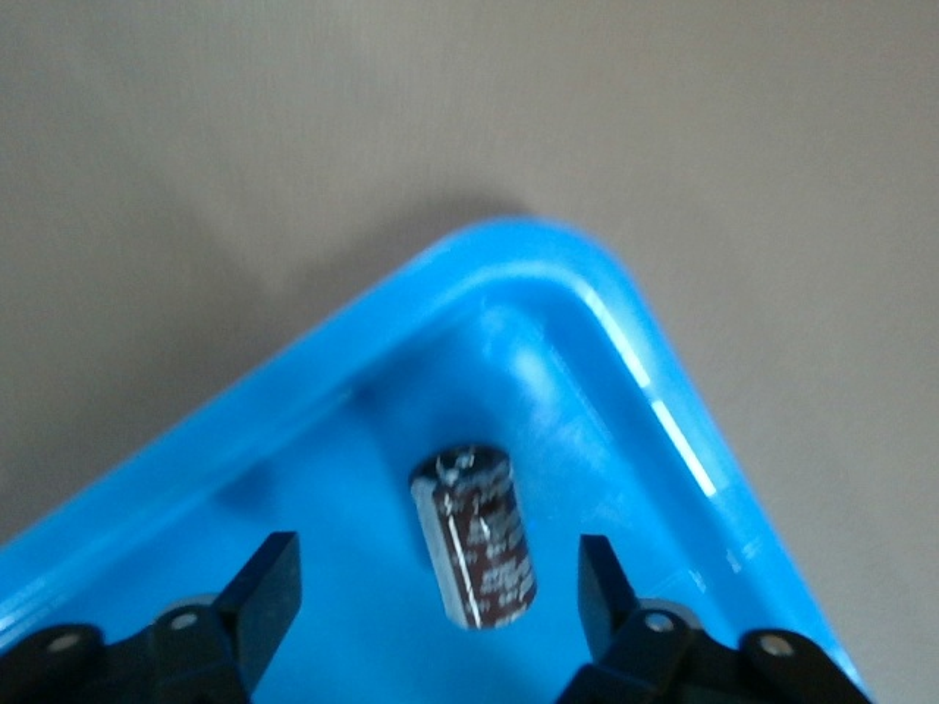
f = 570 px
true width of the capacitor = 2.8 centimetres
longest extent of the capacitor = 5.3 centimetres
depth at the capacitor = 15.7 centimetres
